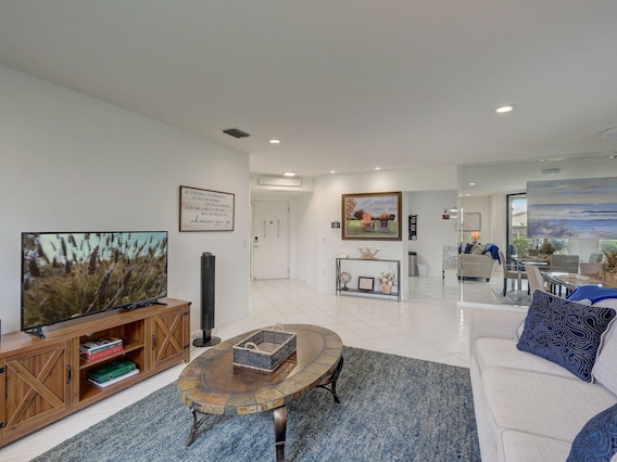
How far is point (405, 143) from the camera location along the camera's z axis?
4050mm

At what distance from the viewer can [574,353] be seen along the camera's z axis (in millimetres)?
1788

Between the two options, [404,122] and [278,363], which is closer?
[278,363]

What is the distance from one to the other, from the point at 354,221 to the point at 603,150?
3.93m

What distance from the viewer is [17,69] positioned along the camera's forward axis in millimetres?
2217

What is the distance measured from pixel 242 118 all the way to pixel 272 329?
209 centimetres

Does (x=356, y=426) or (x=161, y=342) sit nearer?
(x=356, y=426)

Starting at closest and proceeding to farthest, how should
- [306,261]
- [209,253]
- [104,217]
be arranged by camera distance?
[104,217] → [209,253] → [306,261]

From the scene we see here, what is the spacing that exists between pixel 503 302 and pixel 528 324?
12.6ft

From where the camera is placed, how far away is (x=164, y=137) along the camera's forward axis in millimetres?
3353

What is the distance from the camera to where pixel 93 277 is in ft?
8.00

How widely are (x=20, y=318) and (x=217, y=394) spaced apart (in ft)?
5.47

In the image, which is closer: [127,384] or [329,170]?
[127,384]

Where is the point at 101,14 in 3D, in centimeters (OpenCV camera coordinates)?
(-109, -114, 163)

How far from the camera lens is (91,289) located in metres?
2.43

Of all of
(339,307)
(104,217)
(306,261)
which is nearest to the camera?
(104,217)

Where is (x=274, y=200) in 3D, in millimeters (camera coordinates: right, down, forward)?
(-875, -795, 7937)

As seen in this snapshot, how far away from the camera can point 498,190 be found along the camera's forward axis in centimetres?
633

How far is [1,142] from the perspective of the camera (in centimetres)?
215

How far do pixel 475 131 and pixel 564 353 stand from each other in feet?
8.38

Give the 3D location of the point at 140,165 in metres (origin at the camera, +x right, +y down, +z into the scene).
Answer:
(-1.68, -0.66, 3.11)

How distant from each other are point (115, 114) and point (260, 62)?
166 centimetres

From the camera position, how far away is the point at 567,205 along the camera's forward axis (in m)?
4.91
